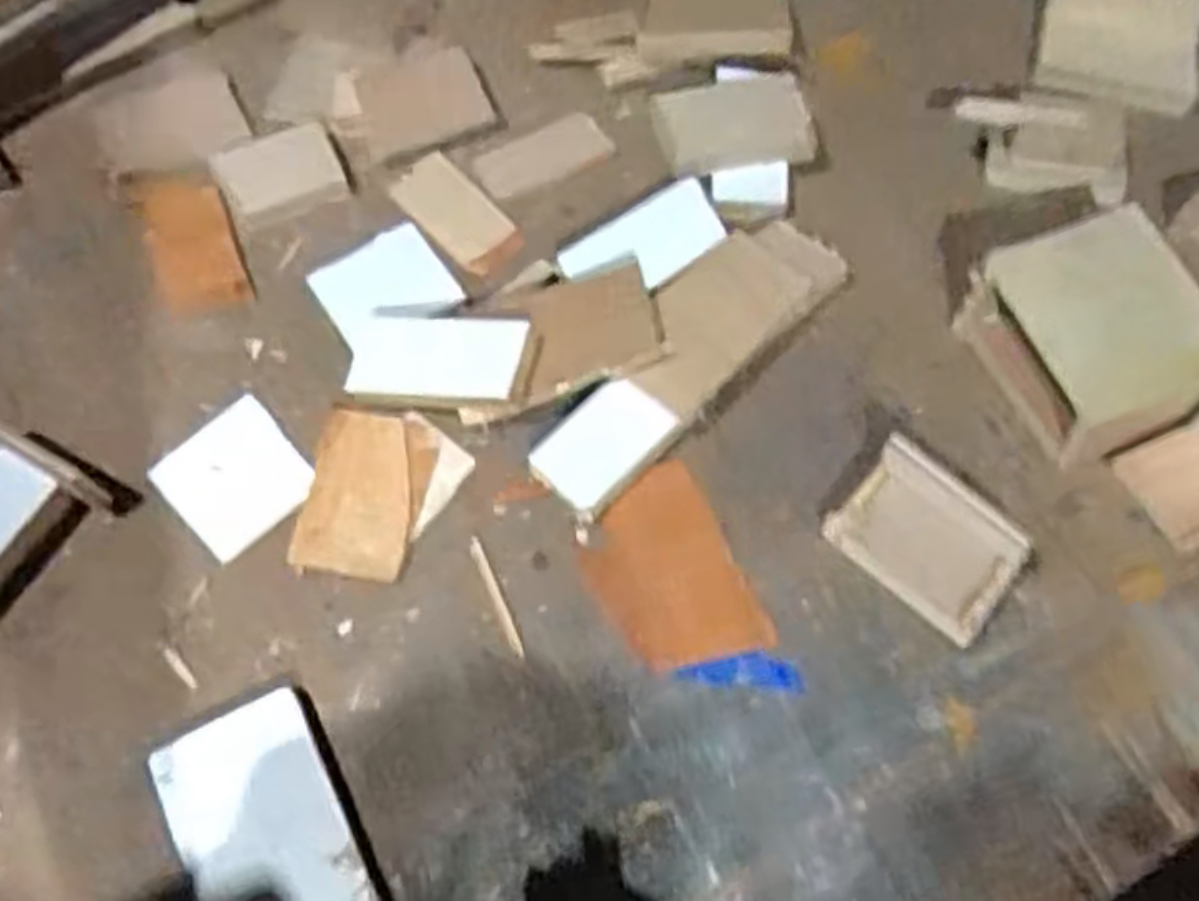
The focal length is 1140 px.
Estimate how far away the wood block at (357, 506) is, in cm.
61.9
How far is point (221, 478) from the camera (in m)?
0.628
